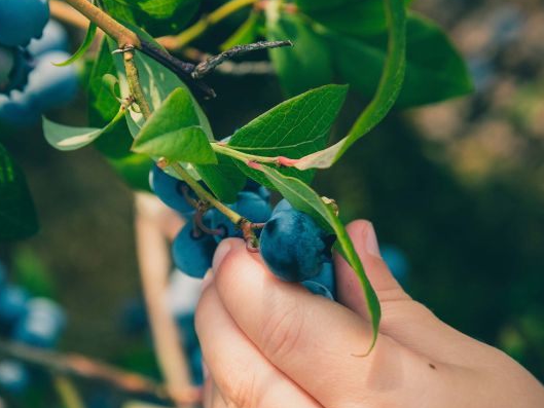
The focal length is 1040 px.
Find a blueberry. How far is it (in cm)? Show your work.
Pixel: (293, 245)
Edges: (278, 206), (305, 280)
Size in pixels = √((305 - 278)² + (280 - 206)²) = 79 px
Actual size ≈ 1.3 cm
Depth = focal length · actual size / size in pixels = 1040 · 1.3 / 79 = 17.1 cm
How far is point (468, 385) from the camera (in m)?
0.188
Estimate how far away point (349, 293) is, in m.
0.196
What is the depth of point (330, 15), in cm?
24.1
